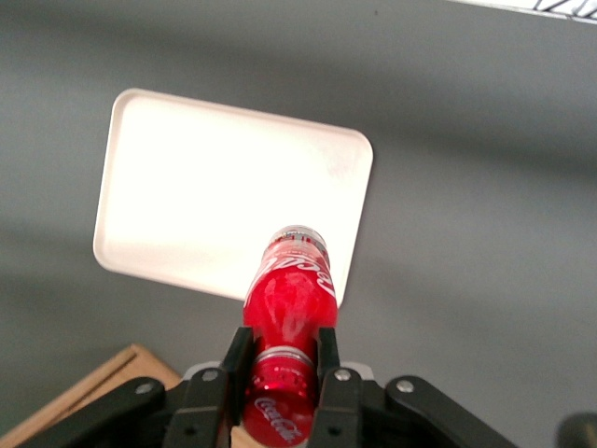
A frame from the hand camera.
How far from the camera would you say the surface at (451, 61) is? (in cm) Digits only.
=> 49.0
how far between the surface at (506, 232) and the surface at (42, 242)
(in cm) Digits only.
=> 68.7
So how far away from us is the surface at (43, 369) in this picture? (in cm) Digits only.
=> 56.2
